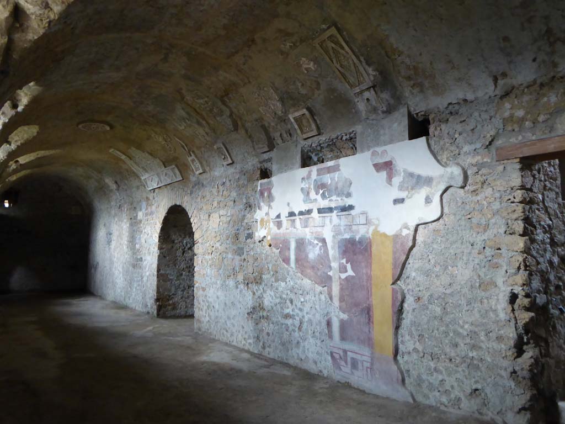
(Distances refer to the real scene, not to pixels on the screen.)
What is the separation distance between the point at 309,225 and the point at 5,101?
3122 millimetres

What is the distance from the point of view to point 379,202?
3.89 m

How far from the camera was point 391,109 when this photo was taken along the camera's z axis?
3.87m

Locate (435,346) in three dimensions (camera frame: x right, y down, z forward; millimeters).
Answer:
(1300, 1145, 3410)

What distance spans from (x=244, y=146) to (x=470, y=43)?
10.9 ft

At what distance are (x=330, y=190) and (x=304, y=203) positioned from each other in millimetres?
447

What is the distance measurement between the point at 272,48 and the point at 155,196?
5209 mm

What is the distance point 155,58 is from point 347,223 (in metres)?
2.92

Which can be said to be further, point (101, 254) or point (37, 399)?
point (101, 254)

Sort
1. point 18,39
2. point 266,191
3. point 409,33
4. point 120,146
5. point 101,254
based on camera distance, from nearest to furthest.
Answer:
point 18,39 < point 409,33 < point 266,191 < point 120,146 < point 101,254

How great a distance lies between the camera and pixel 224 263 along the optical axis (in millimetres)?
6066

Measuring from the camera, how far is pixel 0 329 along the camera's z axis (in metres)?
6.97

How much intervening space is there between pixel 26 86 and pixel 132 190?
17.5 ft

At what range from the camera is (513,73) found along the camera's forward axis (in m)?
3.05

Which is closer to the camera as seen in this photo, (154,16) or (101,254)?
(154,16)

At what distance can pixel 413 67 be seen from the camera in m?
3.52

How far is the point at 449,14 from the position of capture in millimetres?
3031

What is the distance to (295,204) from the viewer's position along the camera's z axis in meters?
4.84

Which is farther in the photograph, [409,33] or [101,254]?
[101,254]

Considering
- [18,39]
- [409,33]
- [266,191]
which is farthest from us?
[266,191]

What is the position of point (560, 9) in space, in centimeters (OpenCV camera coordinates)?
(183, -133, 263)

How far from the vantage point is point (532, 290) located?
300 centimetres

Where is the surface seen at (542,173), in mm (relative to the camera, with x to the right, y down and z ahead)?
(2152, -317, 3311)
